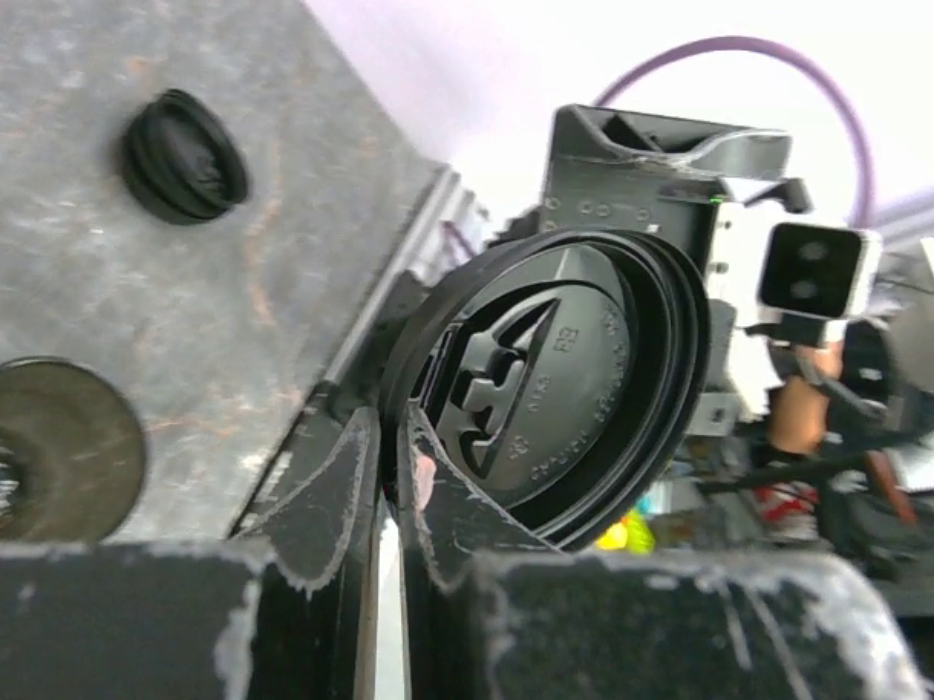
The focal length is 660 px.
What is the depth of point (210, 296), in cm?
48.8
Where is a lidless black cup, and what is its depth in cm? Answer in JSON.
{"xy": [40, 454], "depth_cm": 35.6}
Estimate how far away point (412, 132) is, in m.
0.795
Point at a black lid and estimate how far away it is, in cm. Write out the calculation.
Location: (181, 157)
Edge pixels: (146, 107), (213, 218)
Size in pixels = sqrt((213 - 146)^2 + (218 - 107)^2) = 130 px
Actual size: about 8.3 cm
Distance = focal length * actual size / size in pixels = 660 * 8.3 / 130 = 42.1 cm
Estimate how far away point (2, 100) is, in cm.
41.4
